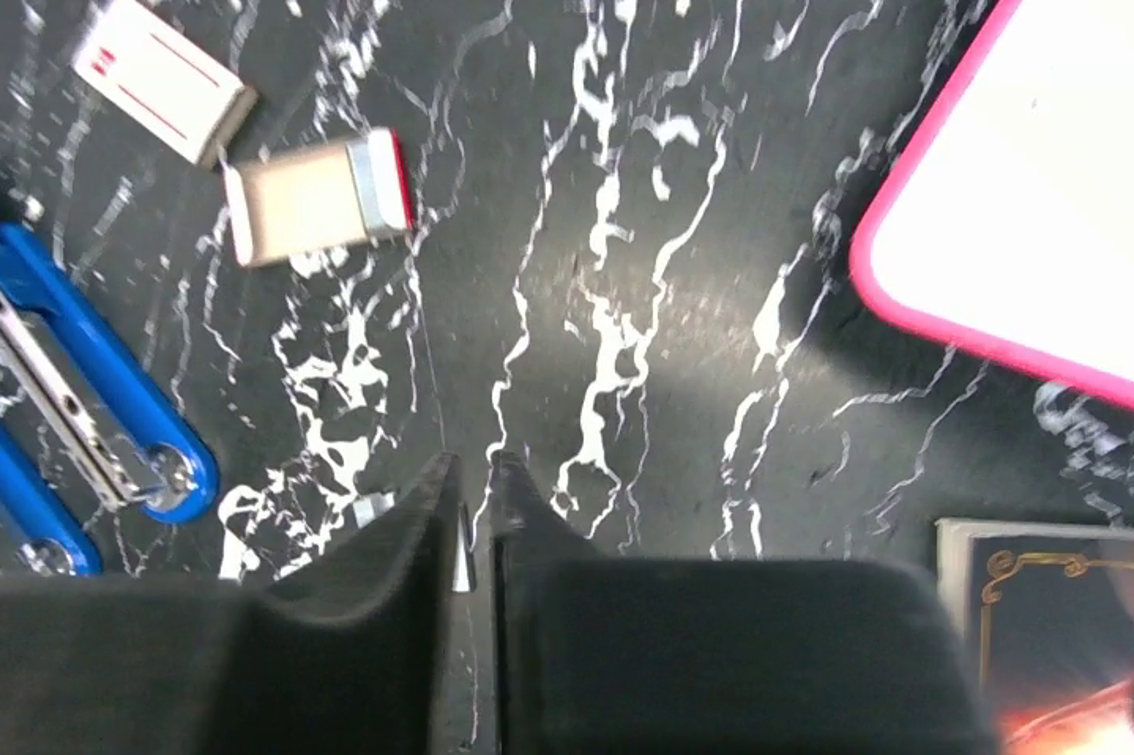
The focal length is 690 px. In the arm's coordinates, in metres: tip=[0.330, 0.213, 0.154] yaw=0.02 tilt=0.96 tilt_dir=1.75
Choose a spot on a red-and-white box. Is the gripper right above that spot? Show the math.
Red-and-white box: at (138, 62)
Spot straight below the gripper: (558, 449)
Offset right in the image ≈ -0.192 m
Offset up in the image ≈ 0.180 m
Image right, in the arm's axes = (cos(yaw), sin(yaw)) = (cos(0.02), sin(0.02)) = (1.000, 0.020)
Image up, in the arm's axes = (-sin(yaw), cos(yaw)) = (-0.020, 1.000)
Move = offset right * image right + offset up * image up = -0.192 * (1.000, 0.020) + 0.180 * (-0.020, 1.000) = (-0.196, 0.176) m
New position = tip + move = (0.330, 0.213) + (-0.196, 0.176) = (0.134, 0.389) m
Length of the move = sqrt((-0.196)^2 + 0.176^2) = 0.263 m
Lined up (within 0.02 m)? 0.263 >= 0.02, so no
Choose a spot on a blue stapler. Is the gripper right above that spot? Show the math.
Blue stapler: at (3, 279)
Spot straight below the gripper: (558, 449)
Offset right in the image ≈ -0.239 m
Offset up in the image ≈ 0.075 m
Image right, in the arm's axes = (cos(yaw), sin(yaw)) = (cos(0.02), sin(0.02)) = (1.000, 0.020)
Image up, in the arm's axes = (-sin(yaw), cos(yaw)) = (-0.020, 1.000)
Move = offset right * image right + offset up * image up = -0.239 * (1.000, 0.020) + 0.075 * (-0.020, 1.000) = (-0.240, 0.070) m
New position = tip + move = (0.330, 0.213) + (-0.240, 0.070) = (0.090, 0.283) m
Length of the move = sqrt((-0.240)^2 + 0.070^2) = 0.250 m
Lined up (within 0.02 m)? 0.250 >= 0.02, so no
